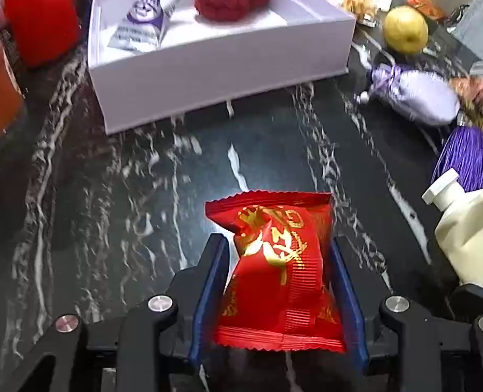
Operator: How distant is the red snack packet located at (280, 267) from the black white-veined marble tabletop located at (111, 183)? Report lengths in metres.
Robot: 0.146 metres.
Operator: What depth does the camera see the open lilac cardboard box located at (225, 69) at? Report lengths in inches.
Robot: 8.9 inches.
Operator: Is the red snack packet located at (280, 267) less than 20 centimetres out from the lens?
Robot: Yes.
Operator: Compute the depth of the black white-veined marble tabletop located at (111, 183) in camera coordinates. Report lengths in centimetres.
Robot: 19.9 centimetres.
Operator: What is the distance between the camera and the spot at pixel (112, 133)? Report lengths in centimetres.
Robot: 22.7 centimetres.
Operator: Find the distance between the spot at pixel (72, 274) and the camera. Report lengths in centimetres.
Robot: 16.1 centimetres.
